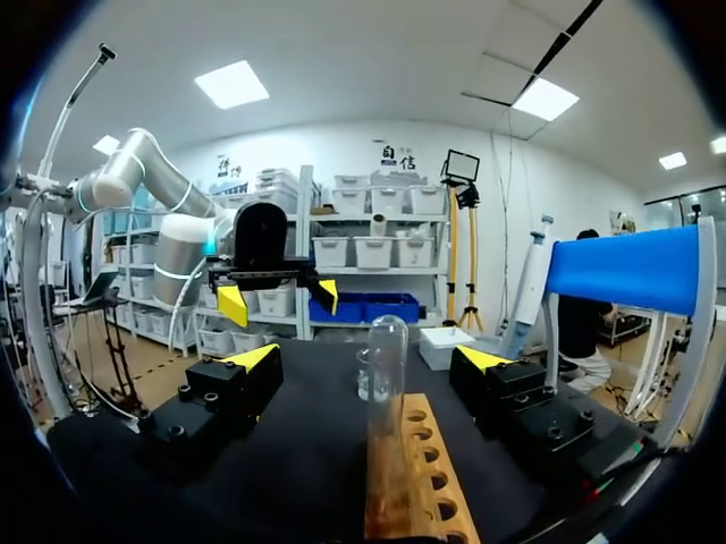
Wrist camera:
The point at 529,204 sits 234 cm from the camera.
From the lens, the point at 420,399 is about 24 cm away.
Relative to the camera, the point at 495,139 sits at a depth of 234 cm.
